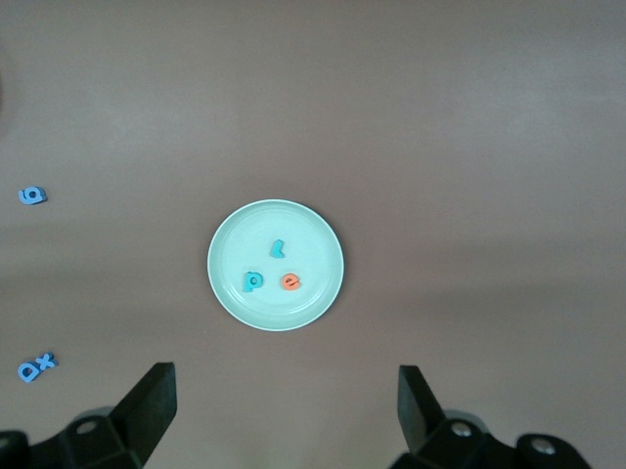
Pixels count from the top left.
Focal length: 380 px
Q1. lateral offset of the blue plate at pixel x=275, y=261 from the end effector's fingertips. Tell me briefly.
A1. 4.6 cm to the left.

Q2. Robot, how far forward along the approach axis is the blue plate from your fingertips? Tell me briefly.
A2. 40.8 cm from the fingertips.

